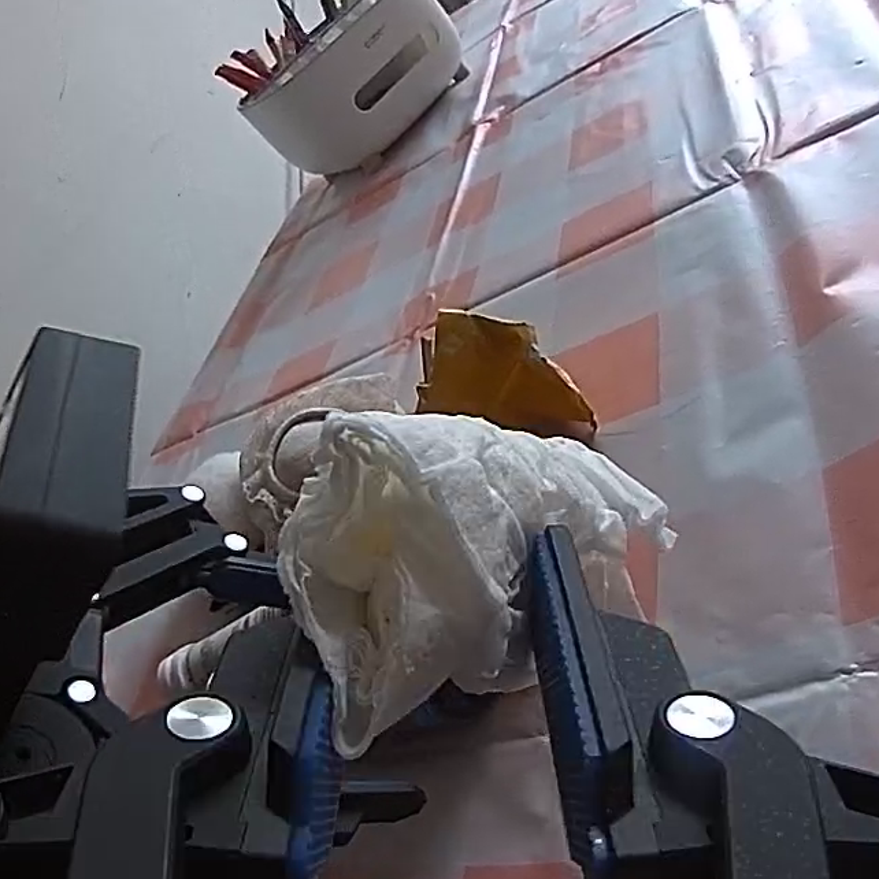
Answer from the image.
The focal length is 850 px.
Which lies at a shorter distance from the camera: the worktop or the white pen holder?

The worktop

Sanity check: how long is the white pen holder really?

Roughly 20.5 cm

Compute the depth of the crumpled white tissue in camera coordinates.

Roughly 10.8 cm

